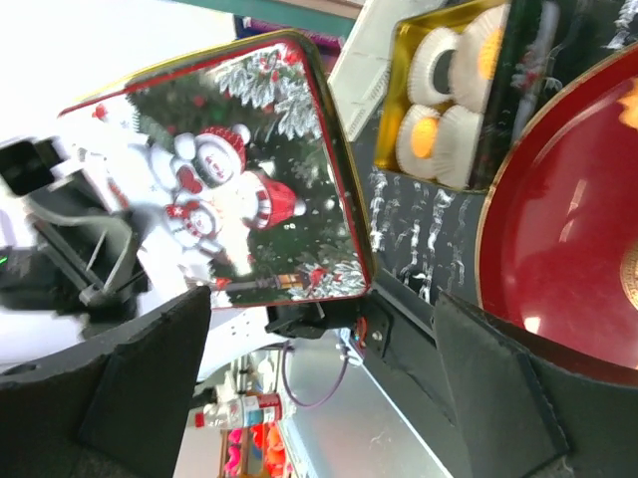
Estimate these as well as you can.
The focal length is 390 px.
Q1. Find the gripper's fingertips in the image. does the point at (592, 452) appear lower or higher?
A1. lower

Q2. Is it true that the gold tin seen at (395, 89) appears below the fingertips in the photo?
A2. no

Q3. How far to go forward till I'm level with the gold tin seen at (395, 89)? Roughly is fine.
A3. 36 centimetres

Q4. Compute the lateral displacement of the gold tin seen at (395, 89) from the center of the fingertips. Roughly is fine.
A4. right by 9 centimetres

